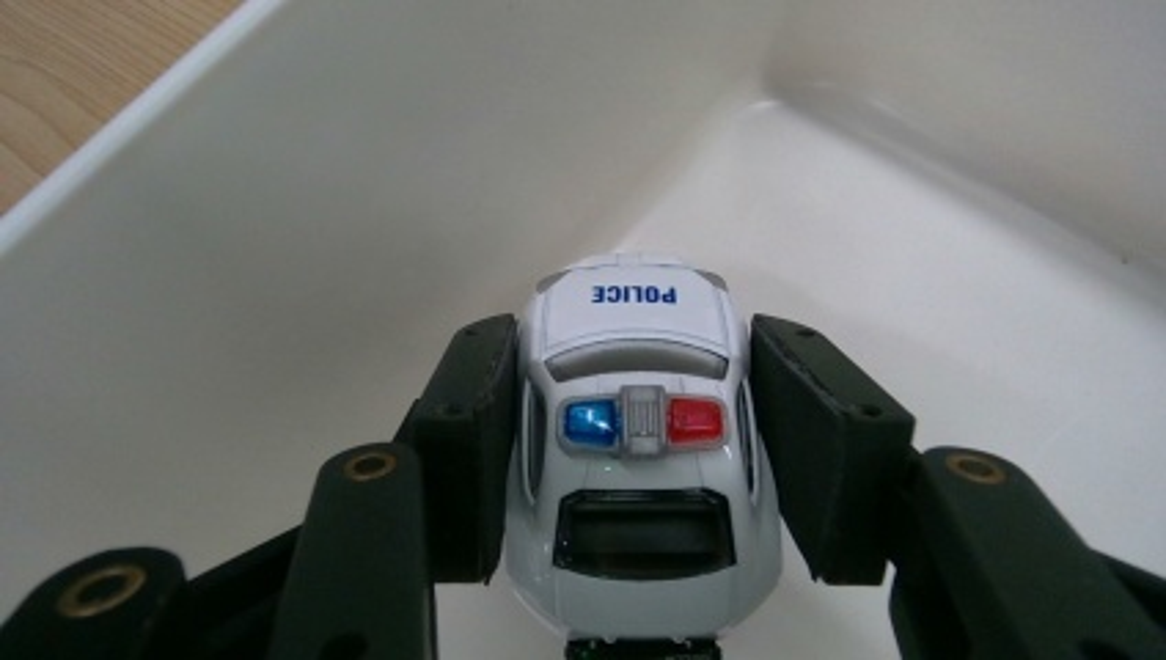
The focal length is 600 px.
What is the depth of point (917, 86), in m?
0.135
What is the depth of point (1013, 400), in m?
0.128
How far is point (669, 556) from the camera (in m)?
0.081
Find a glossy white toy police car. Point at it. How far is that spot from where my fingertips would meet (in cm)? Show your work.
Where the fingertips would meet: pixel (628, 375), depth ≈ 11.2 cm
Glossy white toy police car: pixel (642, 496), depth ≈ 8.3 cm
Forward = object depth − fingertip depth = 8.3 − 11.2 = -2.9 cm
Right of the fingertips ≈ 0.0 cm
Down from the fingertips ≈ 1.5 cm
Distance = √(forward² + right² + down²) = √((-2.9)² + 0.0² + 1.5²) = 3.3 cm
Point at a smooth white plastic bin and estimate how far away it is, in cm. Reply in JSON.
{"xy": [889, 158], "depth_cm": 14.6}
